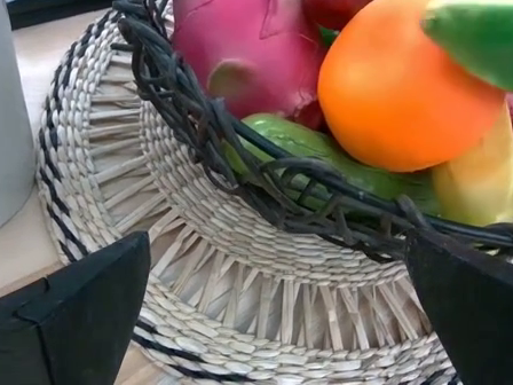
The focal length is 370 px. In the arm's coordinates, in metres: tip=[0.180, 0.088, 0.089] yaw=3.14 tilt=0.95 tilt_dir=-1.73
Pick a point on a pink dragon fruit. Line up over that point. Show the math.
Pink dragon fruit: at (246, 34)
Where the gripper would land: (223, 325)
Offset right in the picture ≈ -0.007 m (as if seen from straight overhead; perspective puts the point's pixel right of the landing spot)
Offset up in the picture ≈ 0.107 m
Picture right, in the arm's axes = (cos(yaw), sin(yaw)) = (cos(3.14), sin(3.14)) = (-1.000, 0.002)
Picture up, in the arm's axes = (-sin(yaw), cos(yaw)) = (-0.002, -1.000)
Move = offset right * picture right + offset up * picture up = -0.007 * (-1.000, 0.002) + 0.107 * (-0.002, -1.000) = (0.007, -0.107) m
Target = tip + move = (0.180, 0.088) + (0.007, -0.107) = (0.187, -0.019) m
Length of the move = sqrt(0.007^2 + (-0.107)^2) = 0.107 m
Lined up already (within 0.02 m)? 0.107 >= 0.02, so no
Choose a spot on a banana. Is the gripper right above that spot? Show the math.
Banana: at (481, 179)
Where the gripper would land: (223, 325)
Offset right in the picture ≈ 0.097 m
Offset up in the picture ≈ 0.044 m
Picture right, in the arm's axes = (cos(yaw), sin(yaw)) = (cos(3.14), sin(3.14)) = (-1.000, 0.002)
Picture up, in the arm's axes = (-sin(yaw), cos(yaw)) = (-0.002, -1.000)
Move = offset right * picture right + offset up * picture up = 0.097 * (-1.000, 0.002) + 0.044 * (-0.002, -1.000) = (-0.097, -0.044) m
Target = tip + move = (0.180, 0.088) + (-0.097, -0.044) = (0.083, 0.044) m
Length of the move = sqrt((-0.097)^2 + (-0.044)^2) = 0.107 m
Lined up (within 0.02 m)? 0.107 >= 0.02, so no
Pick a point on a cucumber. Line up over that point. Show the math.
Cucumber: at (369, 179)
Where the gripper would land: (223, 325)
Offset right in the picture ≈ 0.054 m
Offset up in the picture ≈ 0.049 m
Picture right, in the arm's axes = (cos(yaw), sin(yaw)) = (cos(3.14), sin(3.14)) = (-1.000, 0.002)
Picture up, in the arm's axes = (-sin(yaw), cos(yaw)) = (-0.002, -1.000)
Move = offset right * picture right + offset up * picture up = 0.054 * (-1.000, 0.002) + 0.049 * (-0.002, -1.000) = (-0.054, -0.049) m
Target = tip + move = (0.180, 0.088) + (-0.054, -0.049) = (0.126, 0.039) m
Length of the move = sqrt((-0.054)^2 + (-0.049)^2) = 0.073 m
Lined up already (within 0.02 m)? 0.073 >= 0.02, so no
